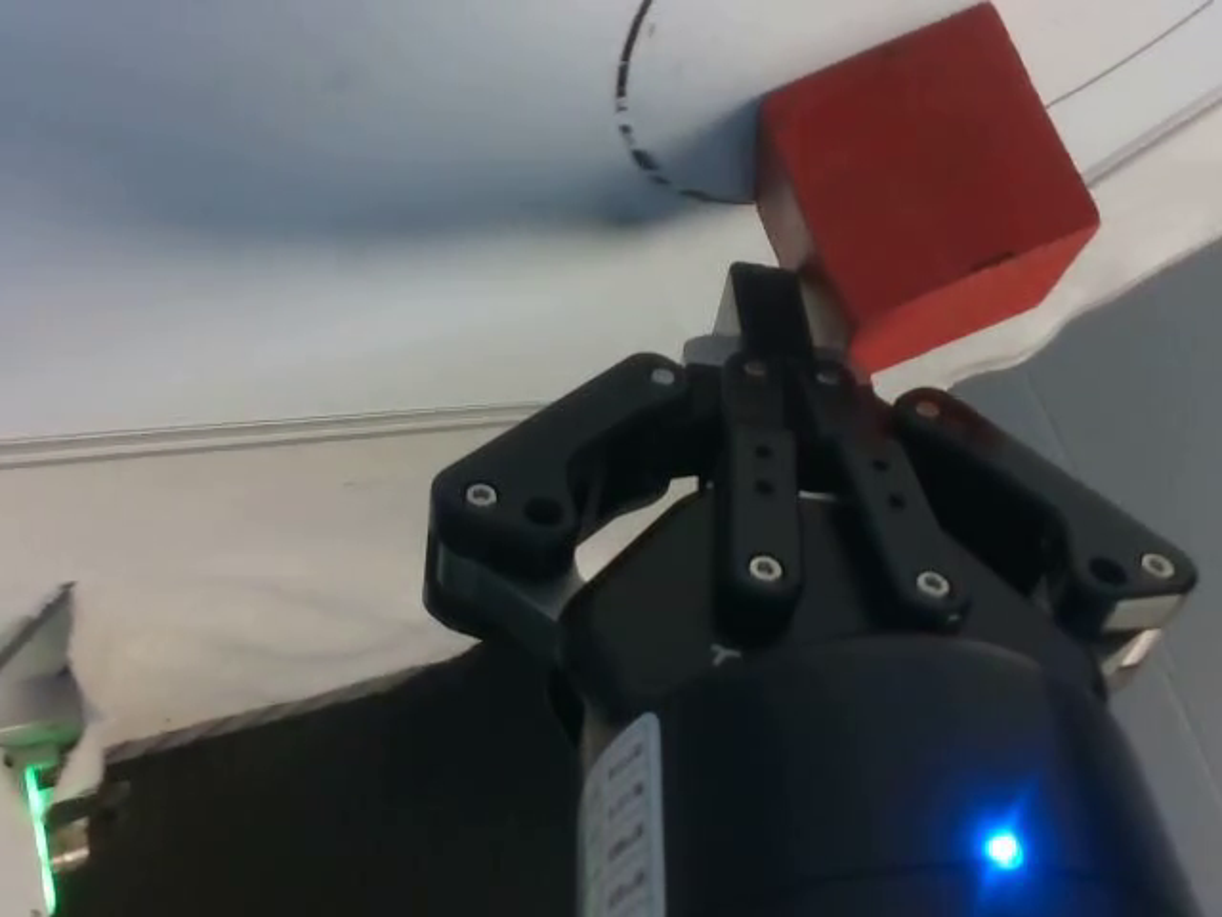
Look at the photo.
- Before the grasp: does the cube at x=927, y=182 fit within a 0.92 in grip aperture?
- no
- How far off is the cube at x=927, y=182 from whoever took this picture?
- 8.4 in
